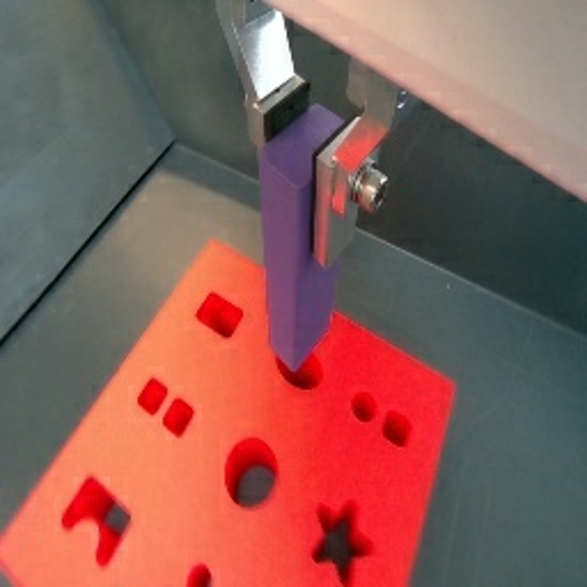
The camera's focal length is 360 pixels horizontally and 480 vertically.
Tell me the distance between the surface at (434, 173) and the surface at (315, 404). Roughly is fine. 21cm or so.
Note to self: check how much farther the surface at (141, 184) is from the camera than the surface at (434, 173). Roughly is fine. Around 10cm deeper.
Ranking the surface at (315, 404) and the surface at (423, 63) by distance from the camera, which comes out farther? I think the surface at (315, 404).
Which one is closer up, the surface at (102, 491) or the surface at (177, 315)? That's the surface at (102, 491).
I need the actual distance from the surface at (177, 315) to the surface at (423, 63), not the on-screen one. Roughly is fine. Estimated: 26cm.
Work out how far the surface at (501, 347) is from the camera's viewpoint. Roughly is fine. It's roughly 33cm from the lens.
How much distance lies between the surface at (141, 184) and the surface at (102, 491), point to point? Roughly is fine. Around 28cm.
